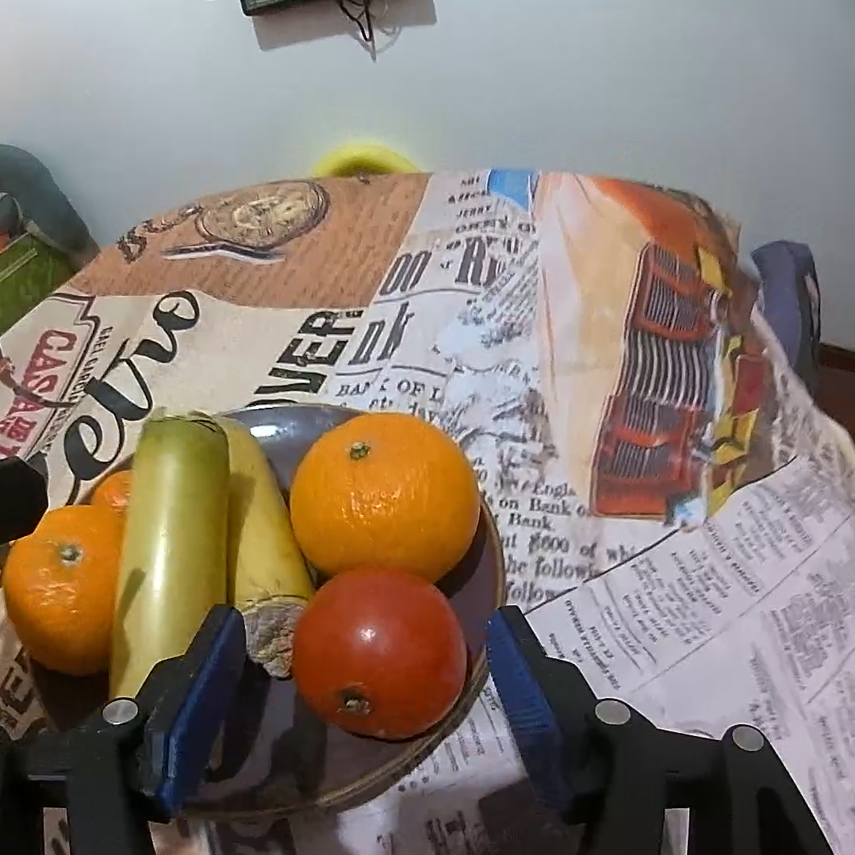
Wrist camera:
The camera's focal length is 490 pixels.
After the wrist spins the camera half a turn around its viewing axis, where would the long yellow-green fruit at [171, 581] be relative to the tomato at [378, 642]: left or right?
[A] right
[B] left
A
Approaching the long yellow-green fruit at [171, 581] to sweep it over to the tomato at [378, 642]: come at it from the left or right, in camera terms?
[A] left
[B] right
A
